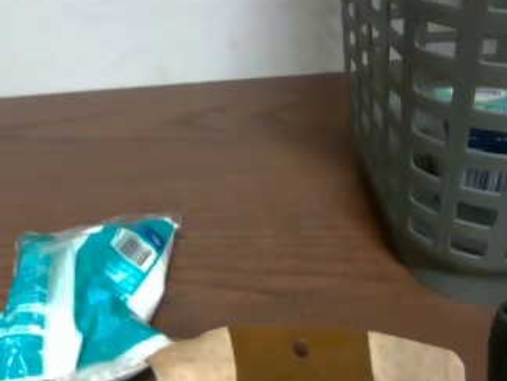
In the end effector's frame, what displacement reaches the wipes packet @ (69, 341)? 2.7in to the left, 4.9in down, 4.8in forward
